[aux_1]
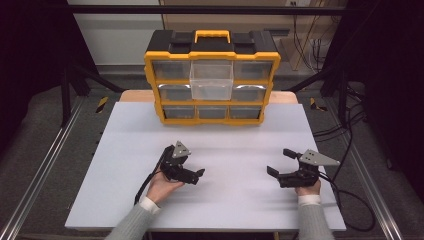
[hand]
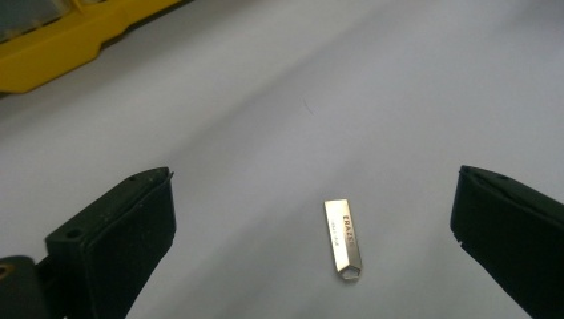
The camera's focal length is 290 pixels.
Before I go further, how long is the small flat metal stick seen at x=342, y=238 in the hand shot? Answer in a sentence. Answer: The actual length of the small flat metal stick seen at x=342, y=238 in the hand shot is close to 0.038 meters.
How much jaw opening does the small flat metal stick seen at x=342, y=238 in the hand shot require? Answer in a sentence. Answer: The width of the small flat metal stick seen at x=342, y=238 in the hand shot is 0.012 meters.
